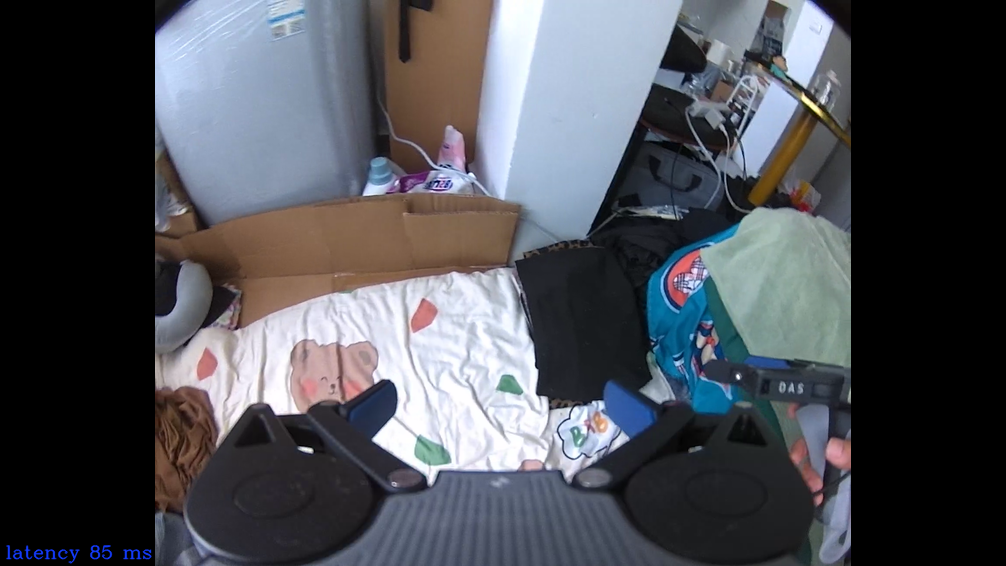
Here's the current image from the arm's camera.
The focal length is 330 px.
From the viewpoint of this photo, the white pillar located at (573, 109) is 0.466 m away.
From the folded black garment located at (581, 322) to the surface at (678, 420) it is 0.544 m.
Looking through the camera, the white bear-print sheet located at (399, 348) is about 0.638 m away.
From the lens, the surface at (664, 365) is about 0.689 m away.
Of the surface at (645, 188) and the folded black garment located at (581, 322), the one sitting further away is the surface at (645, 188).
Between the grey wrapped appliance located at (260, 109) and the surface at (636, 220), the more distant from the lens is the surface at (636, 220).
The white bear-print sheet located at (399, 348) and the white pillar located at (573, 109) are 0.564 m apart.
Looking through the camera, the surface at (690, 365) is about 0.603 m away.
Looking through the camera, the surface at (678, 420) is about 0.079 m away.
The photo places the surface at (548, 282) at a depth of 0.645 m.
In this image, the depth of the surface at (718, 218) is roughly 0.675 m.
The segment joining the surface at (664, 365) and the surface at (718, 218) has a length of 0.410 m.
